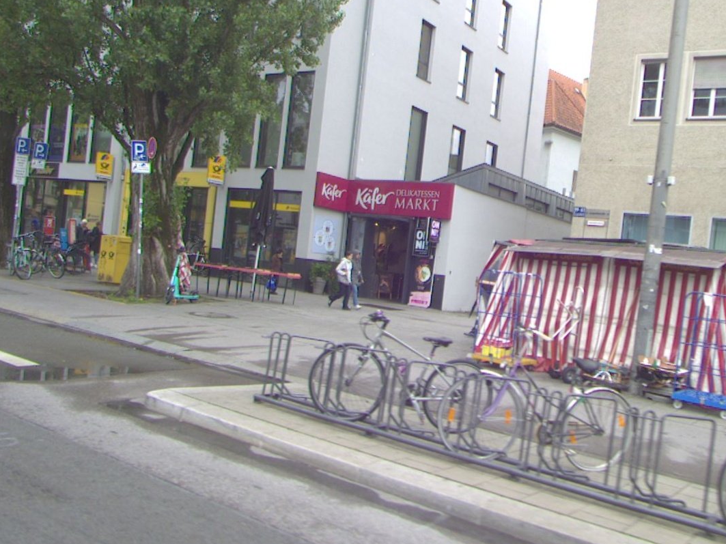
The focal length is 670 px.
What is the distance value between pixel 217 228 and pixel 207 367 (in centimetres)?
2004

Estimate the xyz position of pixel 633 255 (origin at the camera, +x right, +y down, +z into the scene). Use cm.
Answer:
(412, -24, 979)

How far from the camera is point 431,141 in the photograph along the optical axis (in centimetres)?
2968

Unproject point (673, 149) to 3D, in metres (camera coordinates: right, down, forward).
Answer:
(4.45, -1.71, 9.17)

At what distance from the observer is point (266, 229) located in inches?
772

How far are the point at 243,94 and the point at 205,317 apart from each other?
4.73 metres

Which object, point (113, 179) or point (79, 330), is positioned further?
point (113, 179)

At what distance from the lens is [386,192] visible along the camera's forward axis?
2491 cm

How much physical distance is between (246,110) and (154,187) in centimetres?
310

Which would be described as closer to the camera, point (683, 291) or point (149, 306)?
point (683, 291)

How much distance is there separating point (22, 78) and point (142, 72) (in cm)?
264

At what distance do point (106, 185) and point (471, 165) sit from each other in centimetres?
1690

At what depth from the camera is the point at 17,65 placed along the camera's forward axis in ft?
52.1

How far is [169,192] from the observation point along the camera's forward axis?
54.8ft

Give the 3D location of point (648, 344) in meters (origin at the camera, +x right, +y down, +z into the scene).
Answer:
(4.09, 1.00, 9.18)

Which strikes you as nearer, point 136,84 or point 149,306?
point 149,306

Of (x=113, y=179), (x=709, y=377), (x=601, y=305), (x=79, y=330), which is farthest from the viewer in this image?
(x=113, y=179)

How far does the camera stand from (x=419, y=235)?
23.9m

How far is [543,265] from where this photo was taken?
1111cm

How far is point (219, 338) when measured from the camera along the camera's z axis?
11.0 metres

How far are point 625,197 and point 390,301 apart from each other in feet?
31.6

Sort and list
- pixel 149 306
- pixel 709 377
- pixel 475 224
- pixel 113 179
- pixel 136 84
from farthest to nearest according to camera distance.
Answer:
pixel 113 179 → pixel 475 224 → pixel 136 84 → pixel 149 306 → pixel 709 377

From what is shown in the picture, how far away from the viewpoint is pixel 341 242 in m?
26.3
